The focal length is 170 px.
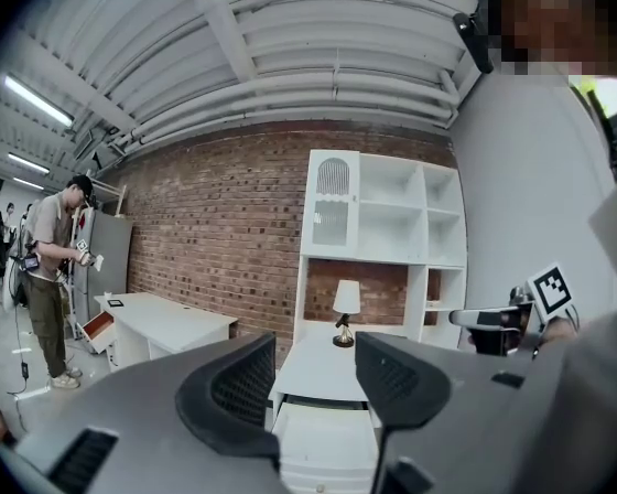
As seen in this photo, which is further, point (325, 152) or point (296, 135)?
point (296, 135)

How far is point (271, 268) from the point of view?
4.095ft

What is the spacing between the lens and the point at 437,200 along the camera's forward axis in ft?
3.497

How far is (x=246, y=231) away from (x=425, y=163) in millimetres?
1411

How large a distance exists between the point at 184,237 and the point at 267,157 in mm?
1080

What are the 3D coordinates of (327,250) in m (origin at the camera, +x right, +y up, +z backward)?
(0.102, -0.020, -0.876)

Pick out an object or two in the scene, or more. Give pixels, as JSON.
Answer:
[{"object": "drawer", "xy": [324, 446]}]

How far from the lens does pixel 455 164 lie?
45.93 inches

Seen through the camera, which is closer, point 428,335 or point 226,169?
point 428,335

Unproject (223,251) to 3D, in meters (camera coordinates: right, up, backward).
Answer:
(-0.716, -0.040, -1.321)

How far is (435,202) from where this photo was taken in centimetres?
107.1

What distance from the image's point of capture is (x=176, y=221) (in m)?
1.440

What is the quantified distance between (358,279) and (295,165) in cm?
105.3

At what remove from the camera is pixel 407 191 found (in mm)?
1072

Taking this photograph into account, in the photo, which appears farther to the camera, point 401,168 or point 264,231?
point 264,231

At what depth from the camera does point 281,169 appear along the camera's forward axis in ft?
4.425

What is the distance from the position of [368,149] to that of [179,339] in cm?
192.9

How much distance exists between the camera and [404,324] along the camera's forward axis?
3.169 feet
